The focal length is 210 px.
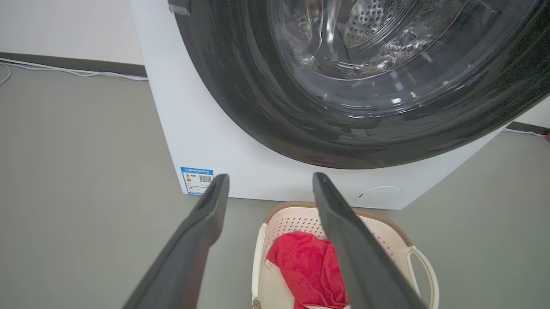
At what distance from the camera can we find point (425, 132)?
0.39 meters

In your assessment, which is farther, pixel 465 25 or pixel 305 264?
pixel 305 264

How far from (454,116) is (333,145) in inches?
8.57

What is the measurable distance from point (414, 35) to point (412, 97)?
10.6 centimetres

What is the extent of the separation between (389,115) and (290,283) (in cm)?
41.7

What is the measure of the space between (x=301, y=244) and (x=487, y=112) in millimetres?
448

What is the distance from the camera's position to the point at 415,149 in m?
0.41

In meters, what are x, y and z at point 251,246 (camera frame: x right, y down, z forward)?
(-0.061, 0.213, 0.535)

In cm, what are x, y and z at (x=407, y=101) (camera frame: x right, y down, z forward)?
(25.3, -11.8, 39.4)

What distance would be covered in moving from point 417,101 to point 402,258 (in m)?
0.34

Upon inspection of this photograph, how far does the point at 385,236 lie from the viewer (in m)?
0.52

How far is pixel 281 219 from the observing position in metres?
0.48

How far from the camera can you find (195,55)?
277mm

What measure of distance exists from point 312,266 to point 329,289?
0.06 m

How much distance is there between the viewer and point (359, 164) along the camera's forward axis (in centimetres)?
44.3

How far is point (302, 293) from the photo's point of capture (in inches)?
17.98

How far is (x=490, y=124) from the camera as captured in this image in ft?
1.13

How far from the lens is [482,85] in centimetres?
33.0

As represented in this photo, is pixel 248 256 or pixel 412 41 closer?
pixel 412 41

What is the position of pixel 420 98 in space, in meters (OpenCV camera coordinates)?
(0.272, -0.121, 0.386)
